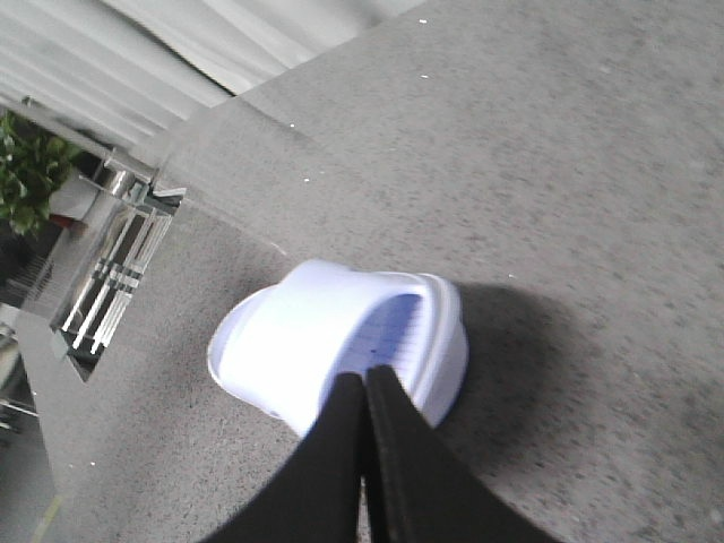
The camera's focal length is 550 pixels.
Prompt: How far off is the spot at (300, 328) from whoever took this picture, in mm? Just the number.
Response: 264

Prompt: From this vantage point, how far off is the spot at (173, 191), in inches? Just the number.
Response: 39.5

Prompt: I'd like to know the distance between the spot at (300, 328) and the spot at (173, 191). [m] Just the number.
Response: 0.819

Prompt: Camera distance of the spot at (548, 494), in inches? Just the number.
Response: 9.2

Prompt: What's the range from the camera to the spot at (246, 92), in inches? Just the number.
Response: 36.3

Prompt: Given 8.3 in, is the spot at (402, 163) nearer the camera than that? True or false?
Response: False.

